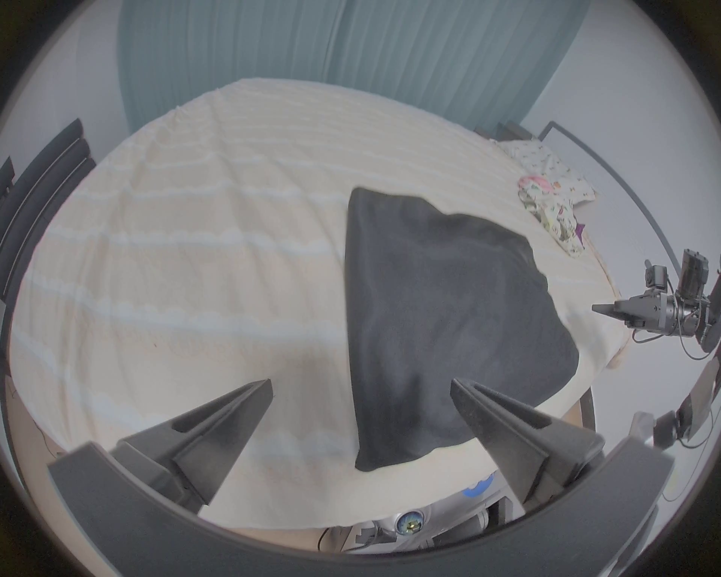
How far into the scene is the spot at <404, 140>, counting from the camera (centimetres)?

It's about 40.0 centimetres away.

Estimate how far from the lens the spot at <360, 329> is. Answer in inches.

That's 5.3 inches.

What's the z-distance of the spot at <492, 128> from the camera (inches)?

The depth is 47.7 inches.

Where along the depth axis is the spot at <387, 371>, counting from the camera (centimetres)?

12.5 centimetres, roughly.

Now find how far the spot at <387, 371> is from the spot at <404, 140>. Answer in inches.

Roughly 20.0 inches.

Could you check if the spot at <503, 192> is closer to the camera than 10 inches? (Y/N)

N

